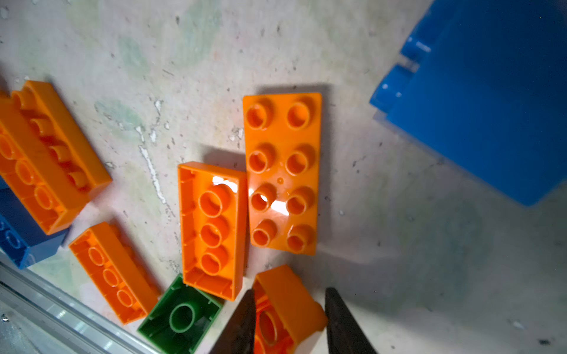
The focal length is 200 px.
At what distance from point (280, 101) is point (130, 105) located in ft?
0.292

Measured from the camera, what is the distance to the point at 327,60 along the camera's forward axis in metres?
0.077

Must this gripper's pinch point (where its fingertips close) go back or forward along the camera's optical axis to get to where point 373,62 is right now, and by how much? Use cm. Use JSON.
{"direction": "back", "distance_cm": 2.1}

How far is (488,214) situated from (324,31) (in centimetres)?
8.9

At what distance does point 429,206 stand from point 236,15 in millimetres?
107

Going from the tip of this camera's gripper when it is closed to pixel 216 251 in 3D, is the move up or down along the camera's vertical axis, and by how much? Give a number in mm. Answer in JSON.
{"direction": "up", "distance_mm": 18}

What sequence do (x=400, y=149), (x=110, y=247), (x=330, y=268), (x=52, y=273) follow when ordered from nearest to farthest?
(x=400, y=149)
(x=330, y=268)
(x=110, y=247)
(x=52, y=273)

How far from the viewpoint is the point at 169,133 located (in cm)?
10.5

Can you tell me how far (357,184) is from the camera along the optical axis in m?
0.086

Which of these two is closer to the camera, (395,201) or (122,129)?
(395,201)

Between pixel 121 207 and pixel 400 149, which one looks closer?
pixel 400 149

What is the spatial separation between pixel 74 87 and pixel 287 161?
135 mm

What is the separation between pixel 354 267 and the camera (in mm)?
96

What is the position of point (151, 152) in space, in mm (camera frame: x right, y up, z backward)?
(-77, 16, -112)

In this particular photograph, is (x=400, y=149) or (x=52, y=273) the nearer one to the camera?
(x=400, y=149)

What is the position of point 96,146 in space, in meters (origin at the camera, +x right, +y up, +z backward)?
(-0.118, 0.022, -0.122)

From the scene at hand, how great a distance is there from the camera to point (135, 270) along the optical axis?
0.440ft

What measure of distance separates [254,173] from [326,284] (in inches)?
2.55

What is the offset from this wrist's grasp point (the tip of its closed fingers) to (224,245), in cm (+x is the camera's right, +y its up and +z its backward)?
(-3.1, 2.1, -0.8)

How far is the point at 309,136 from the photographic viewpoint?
0.077 metres

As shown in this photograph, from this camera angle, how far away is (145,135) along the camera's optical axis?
4.33 inches

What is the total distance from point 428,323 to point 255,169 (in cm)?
10.4

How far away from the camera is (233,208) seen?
0.096 metres

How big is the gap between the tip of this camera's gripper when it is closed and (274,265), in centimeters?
1.8

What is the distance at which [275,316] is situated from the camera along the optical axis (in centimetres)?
8.9

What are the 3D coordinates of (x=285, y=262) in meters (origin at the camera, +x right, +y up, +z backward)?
(-0.002, -0.039, -0.107)

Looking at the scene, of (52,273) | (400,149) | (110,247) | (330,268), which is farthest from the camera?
(52,273)
